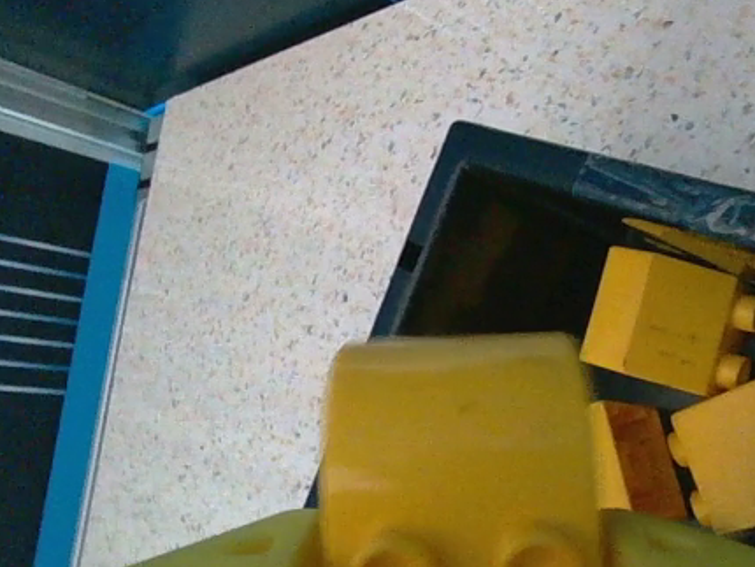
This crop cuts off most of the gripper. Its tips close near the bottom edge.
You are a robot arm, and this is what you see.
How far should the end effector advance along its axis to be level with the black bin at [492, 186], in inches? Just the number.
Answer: 3.6
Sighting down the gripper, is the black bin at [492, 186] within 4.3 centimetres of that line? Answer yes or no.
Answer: Yes
